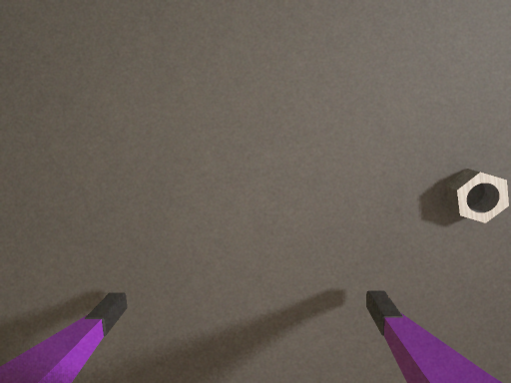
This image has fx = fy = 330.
Question: Along the approach axis only, how far from the fingertips to the surface at (x=288, y=8), in cm?
Answer: roughly 0.8 centimetres

Question: Should the hand be moved left or right to match up with the nut?
Answer: right

Question: Before grasping the surface at (x=288, y=8), what lateral and vertical alignment move is needed, in cm?
Answer: right: 1.5 centimetres and up: 10.3 centimetres

Question: In 3D, how far are the fingertips from the surface at (x=358, y=23), in cm?
Answer: roughly 10.6 centimetres

